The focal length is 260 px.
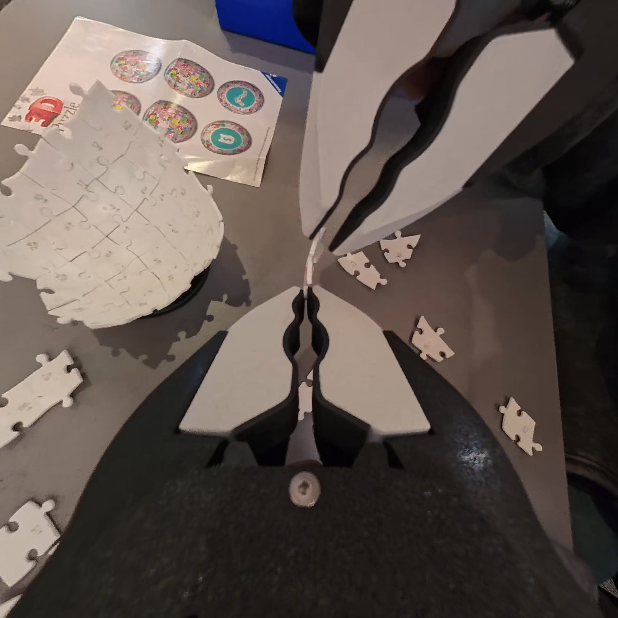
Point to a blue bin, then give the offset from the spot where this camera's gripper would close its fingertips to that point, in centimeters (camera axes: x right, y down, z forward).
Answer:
(260,23), offset (-5.0, -29.4, 13.3)

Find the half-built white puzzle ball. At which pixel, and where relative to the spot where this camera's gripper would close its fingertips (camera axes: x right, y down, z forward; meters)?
[100, 217], offset (-0.147, -0.056, 0.042)

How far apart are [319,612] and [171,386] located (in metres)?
0.06

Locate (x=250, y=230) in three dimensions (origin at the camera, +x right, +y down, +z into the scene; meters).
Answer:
(-0.050, -0.067, 0.222)

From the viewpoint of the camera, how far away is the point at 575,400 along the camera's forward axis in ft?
0.92

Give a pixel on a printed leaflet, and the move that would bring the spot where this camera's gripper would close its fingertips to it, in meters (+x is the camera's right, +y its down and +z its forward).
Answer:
(200, 100), offset (-0.104, -0.192, 0.108)

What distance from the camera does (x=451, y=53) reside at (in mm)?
105

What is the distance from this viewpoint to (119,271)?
0.18m

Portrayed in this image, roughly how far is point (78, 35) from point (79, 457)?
37.4cm

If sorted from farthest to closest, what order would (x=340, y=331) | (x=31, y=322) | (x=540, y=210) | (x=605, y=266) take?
(x=605, y=266) → (x=540, y=210) → (x=31, y=322) → (x=340, y=331)

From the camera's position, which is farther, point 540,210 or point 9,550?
point 540,210

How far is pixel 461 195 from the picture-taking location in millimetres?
276

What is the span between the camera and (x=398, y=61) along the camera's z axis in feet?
0.26

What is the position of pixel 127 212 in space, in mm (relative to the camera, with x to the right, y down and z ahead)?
(-134, -71, 191)

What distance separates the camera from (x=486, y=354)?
0.742 feet

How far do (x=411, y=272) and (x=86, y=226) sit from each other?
0.840ft

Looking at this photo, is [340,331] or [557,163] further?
[557,163]

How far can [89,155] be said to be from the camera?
168 mm

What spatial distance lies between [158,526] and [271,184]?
0.813 feet

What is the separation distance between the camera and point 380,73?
0.08 metres
